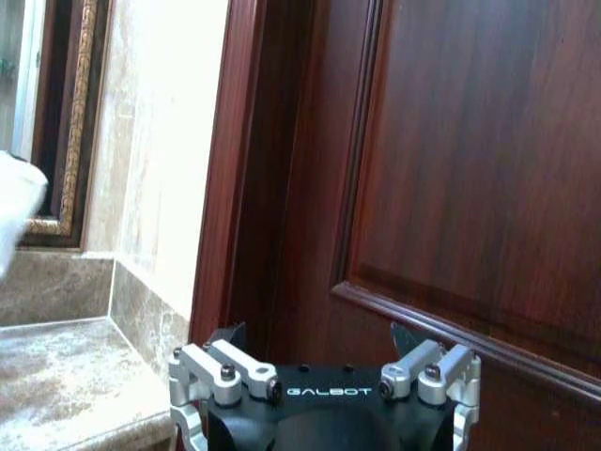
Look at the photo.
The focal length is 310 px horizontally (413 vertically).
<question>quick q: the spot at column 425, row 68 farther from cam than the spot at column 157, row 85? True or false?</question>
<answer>false</answer>
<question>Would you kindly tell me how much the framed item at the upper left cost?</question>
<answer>I'm sorry, but I can't tell its price from the photo.</answer>
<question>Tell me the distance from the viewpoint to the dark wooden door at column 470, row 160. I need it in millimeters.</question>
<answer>approx. 361 millimeters</answer>
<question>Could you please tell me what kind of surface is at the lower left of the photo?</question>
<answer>A marble-like stone counter or ledge.</answer>
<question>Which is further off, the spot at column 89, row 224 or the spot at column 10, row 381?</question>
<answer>the spot at column 89, row 224</answer>
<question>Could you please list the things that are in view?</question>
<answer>I can see a dark reddish-brown wooden door and its frame, a pale wall, a stone-look ledge, part of an ornate frame, a white object at the left edge, and a black and silver gripper.</answer>
